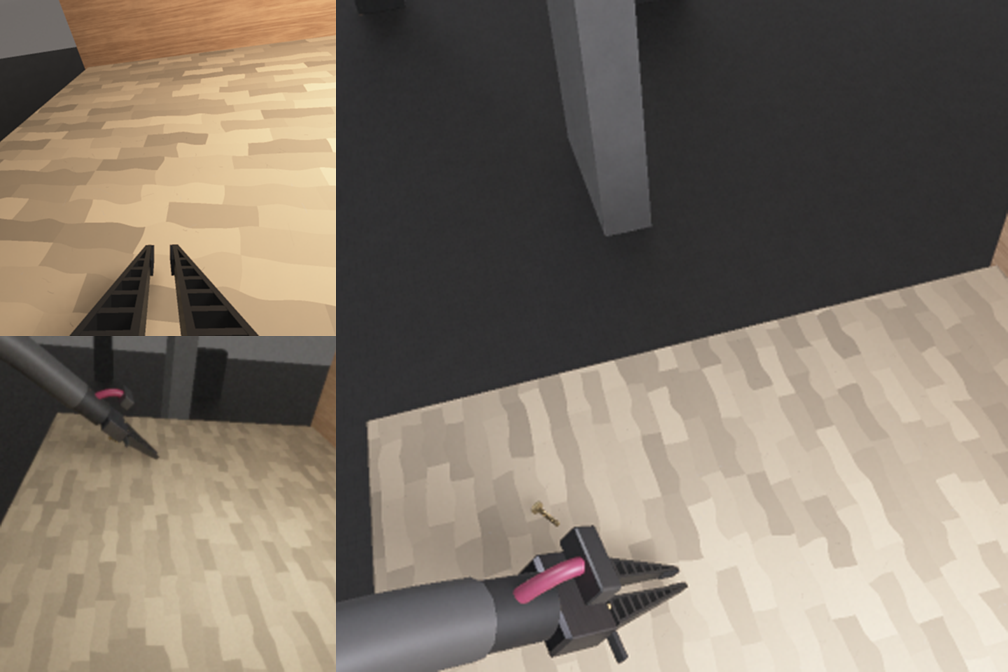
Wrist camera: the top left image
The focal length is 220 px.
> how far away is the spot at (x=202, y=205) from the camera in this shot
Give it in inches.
It's roughly 8 in from the lens.
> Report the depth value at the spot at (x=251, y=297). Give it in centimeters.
Somewhere near 15 cm.
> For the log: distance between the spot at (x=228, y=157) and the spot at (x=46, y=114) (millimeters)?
Just about 371 mm.
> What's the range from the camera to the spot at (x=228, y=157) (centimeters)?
Roughly 26 cm.
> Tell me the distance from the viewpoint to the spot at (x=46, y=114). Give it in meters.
Approximately 0.43 m.
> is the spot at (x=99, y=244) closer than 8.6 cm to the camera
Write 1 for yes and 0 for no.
0
